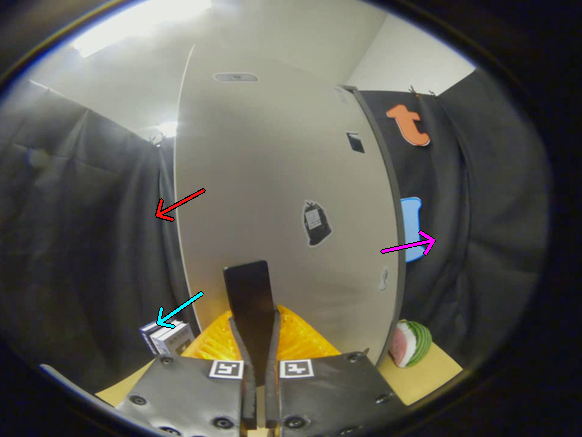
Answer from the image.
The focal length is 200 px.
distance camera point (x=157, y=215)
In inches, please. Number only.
37.6
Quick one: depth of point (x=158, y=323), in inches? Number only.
18.6
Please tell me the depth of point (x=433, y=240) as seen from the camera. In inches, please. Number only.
30.4
